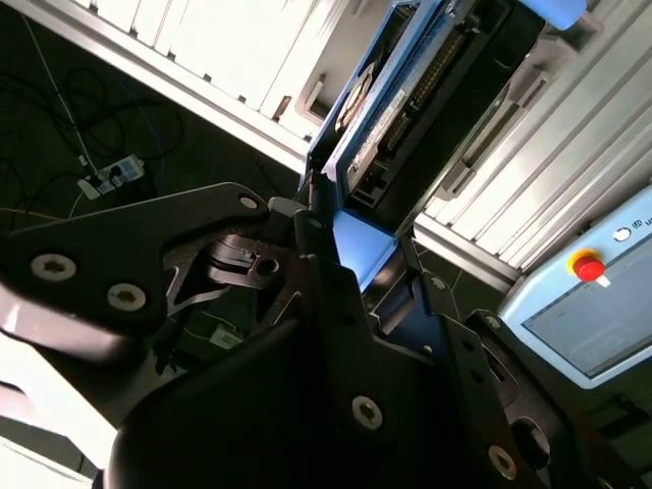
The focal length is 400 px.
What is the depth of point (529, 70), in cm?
38.5
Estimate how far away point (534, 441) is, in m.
0.096
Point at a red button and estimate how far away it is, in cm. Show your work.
Location: (589, 269)
Edges: (579, 259), (598, 277)
Size in the image = sqrt((598 - 579)^2 + (277 - 259)^2) = 26 px
Physical size ≈ 2.9 cm
Depth = focal length * physical size / size in the image = 400 * 2.9 / 26 = 44.6 cm
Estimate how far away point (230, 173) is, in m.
1.328
